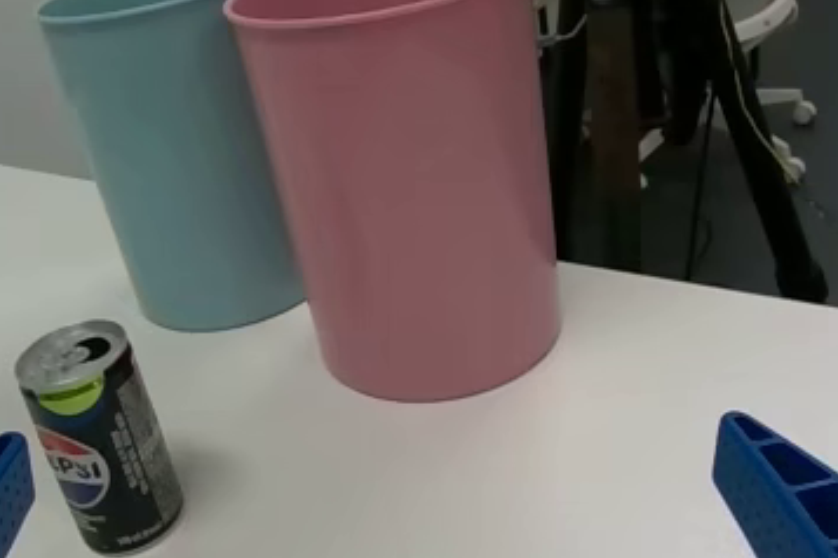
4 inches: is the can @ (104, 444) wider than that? no
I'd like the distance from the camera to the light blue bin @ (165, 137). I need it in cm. ~56 centimeters
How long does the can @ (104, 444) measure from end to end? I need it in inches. ~4 inches
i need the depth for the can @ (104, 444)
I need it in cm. ~42 centimeters
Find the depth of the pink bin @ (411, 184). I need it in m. ~0.45 meters
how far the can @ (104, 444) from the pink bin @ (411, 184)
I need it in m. ~0.19 meters
